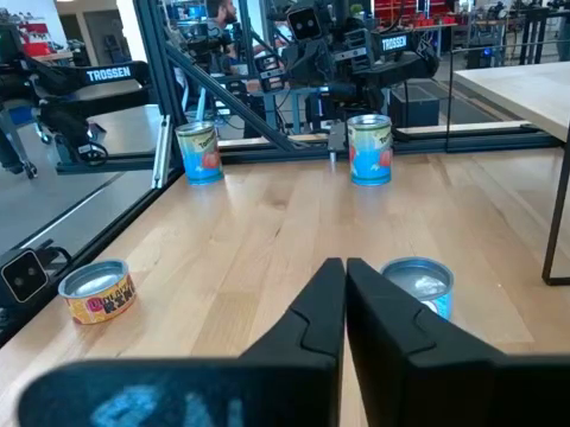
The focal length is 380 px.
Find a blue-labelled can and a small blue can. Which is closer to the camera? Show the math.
Blue-labelled can: pixel (369, 136), depth ≈ 58.3 cm
Small blue can: pixel (420, 274), depth ≈ 35.0 cm
Comparison: 35.0 < 58.3
Closer: small blue can
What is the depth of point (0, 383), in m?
0.314
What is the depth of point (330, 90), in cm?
58.3
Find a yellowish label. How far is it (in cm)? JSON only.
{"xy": [95, 308], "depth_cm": 36.8}
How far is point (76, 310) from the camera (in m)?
0.368
